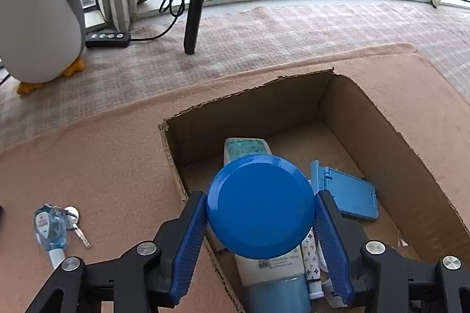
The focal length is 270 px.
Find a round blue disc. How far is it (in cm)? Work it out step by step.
Position in the image: (260, 206)
Opposite edges: (261, 154), (261, 259)
Span in the image = 259 - 154 = 105 px
Physical span ≈ 4.5 cm
Distance from the camera = focal length · physical span / span in the image = 270 · 4.5 / 105 = 11.6 cm
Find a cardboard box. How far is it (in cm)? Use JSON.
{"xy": [313, 116], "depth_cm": 26.5}
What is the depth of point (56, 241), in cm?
14.8
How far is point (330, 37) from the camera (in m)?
0.39
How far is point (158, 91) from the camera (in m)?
0.27
